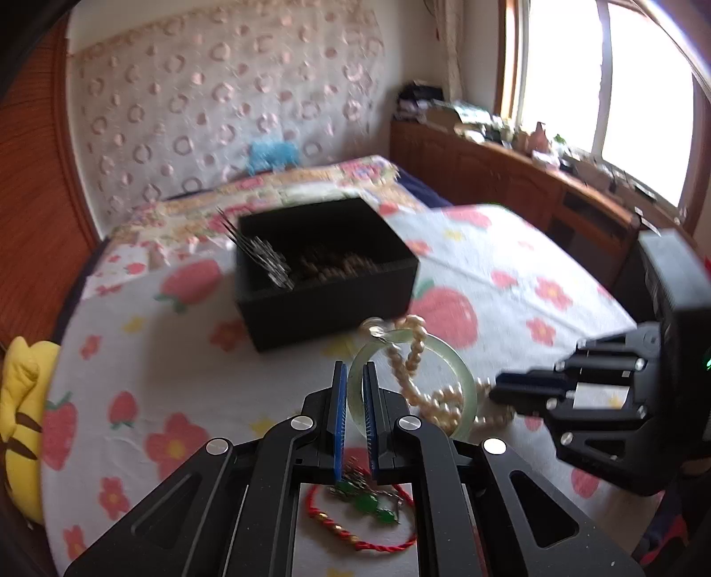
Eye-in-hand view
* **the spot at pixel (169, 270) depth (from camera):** 272 millimeters
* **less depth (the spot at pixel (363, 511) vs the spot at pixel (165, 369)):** The spot at pixel (363, 511)
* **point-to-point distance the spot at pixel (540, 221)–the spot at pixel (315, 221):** 1308 millimeters
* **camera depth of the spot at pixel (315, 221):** 272 millimeters
